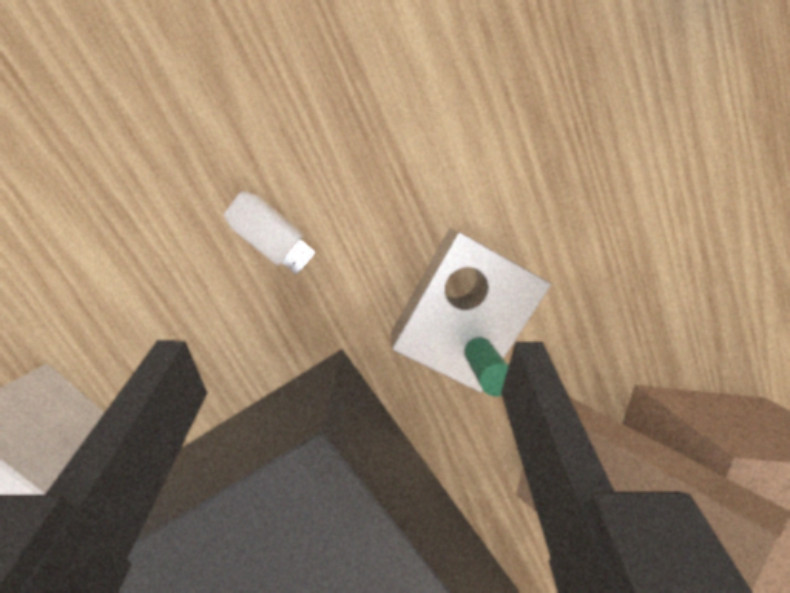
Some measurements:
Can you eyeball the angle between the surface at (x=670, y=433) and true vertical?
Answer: 0 deg
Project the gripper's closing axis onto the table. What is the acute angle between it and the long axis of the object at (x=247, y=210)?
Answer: 41 deg
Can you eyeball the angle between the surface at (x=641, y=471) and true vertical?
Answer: 33 deg
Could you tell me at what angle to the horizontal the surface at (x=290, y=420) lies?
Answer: 90 deg
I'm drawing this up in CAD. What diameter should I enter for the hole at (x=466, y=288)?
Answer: 0.021 m
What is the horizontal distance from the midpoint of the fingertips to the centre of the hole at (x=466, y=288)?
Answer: 0.048 m
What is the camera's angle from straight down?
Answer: 15 deg
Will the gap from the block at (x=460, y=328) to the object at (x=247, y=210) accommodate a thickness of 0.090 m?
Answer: no
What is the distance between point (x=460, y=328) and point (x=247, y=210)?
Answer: 0.111 m
